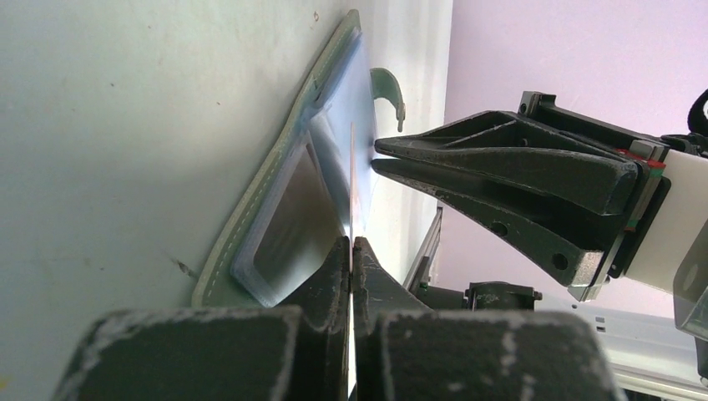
how far is point (620, 260) from point (671, 101) in real life
Reply in plain English. The actual distance between point (671, 101) and point (620, 260) is close to 60.8 centimeters.
how far is point (199, 188) from point (512, 225) in real life
Reply in plain English. The actual distance between point (512, 225) and point (199, 188) is close to 14.5 centimeters.
how far is point (682, 117) from point (233, 169) in real life
Reply in plain English. The actual distance between point (233, 169) and point (682, 117) is close to 74.9 centimeters.
How much distance separates the camera from point (42, 78)? Reply in plain English. The distance from the camera to point (42, 78) is 6.2 centimeters.
camera to point (199, 188) distance pls
Reply in plain English. The distance between the lens and point (199, 188) is 10.0 centimeters.
Distance of point (682, 117) from the lens? Reply in plain English. The scene depth at point (682, 117) is 58.0 centimeters.
